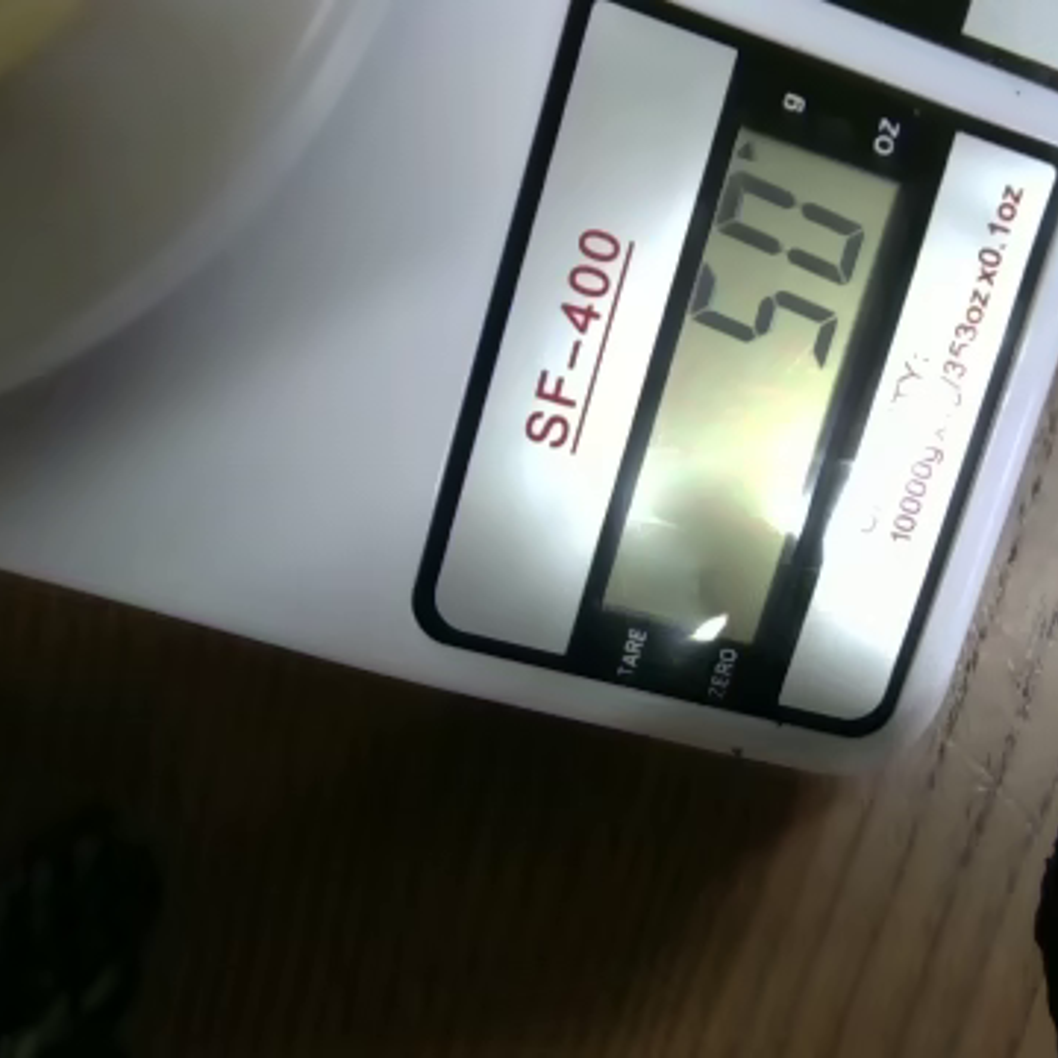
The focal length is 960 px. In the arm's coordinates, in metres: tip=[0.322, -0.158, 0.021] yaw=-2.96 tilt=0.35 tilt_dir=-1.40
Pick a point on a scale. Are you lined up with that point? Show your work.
Scale: at (548, 412)
Going straight down, the gripper lands at: (598, 762)
Offset right in the image ≈ -0.005 m
Offset up in the image ≈ 0.045 m
Image right, in the arm's axes = (cos(yaw), sin(yaw)) = (cos(-2.96), sin(-2.96)) = (-0.984, -0.181)
Image up, in the arm's axes = (-sin(yaw), cos(yaw)) = (0.181, -0.984)
Move = offset right · image right + offset up · image up = -0.005 · (-0.984, -0.181) + 0.045 · (0.181, -0.984) = (0.013, -0.043) m
Goal = tip + move = (0.322, -0.158) + (0.013, -0.043) = (0.335, -0.201) m
Distance to move = √(0.013² + (-0.043)²) = 0.045 m
Lined up (within 0.02 m)? 0.045 ≥ 0.02, so no
